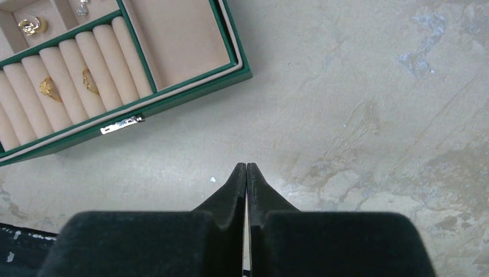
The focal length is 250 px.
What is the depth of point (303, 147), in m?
0.253
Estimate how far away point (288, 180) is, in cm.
25.9
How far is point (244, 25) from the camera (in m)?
0.237
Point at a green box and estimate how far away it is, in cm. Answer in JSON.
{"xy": [21, 154], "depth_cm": 20.5}
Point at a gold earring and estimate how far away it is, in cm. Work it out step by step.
Location: (27, 27)
Edges: (20, 29), (46, 22)
Size in the image = √((46 − 20)² + (29 − 22)²) = 27 px
True size ≈ 2.3 cm
Distance = focal length × true size ÷ size in the image = 250 × 2.3 ÷ 27 = 21.3 cm
